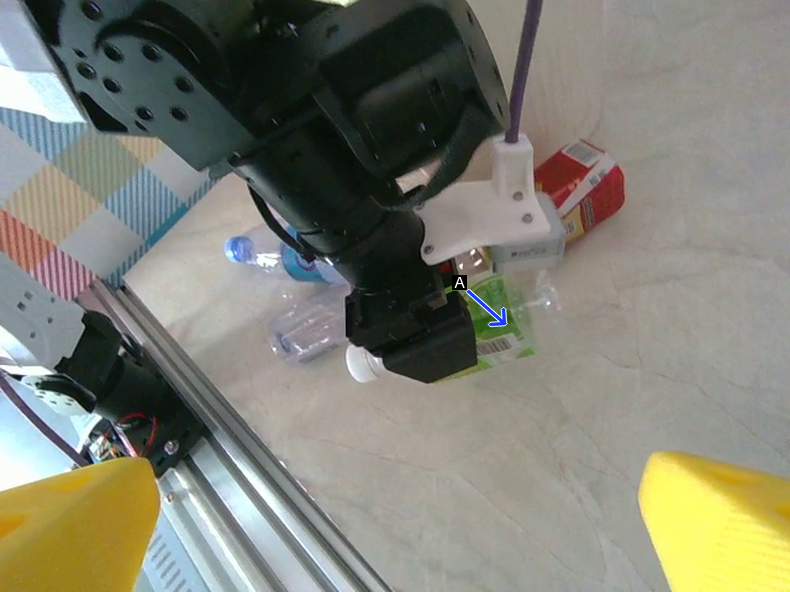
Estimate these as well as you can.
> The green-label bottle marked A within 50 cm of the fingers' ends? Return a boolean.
True
